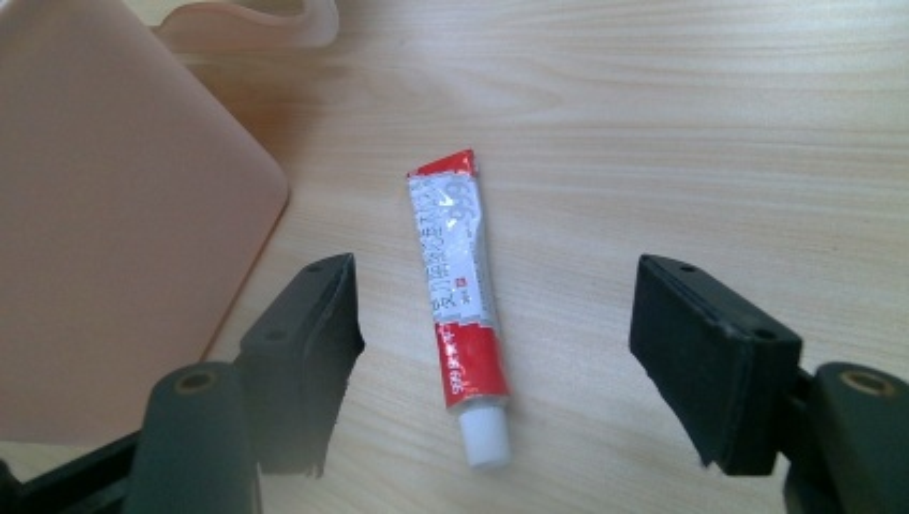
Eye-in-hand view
<question>I'm curious how wide the tube is.</question>
<answer>approx. 0.9 in</answer>
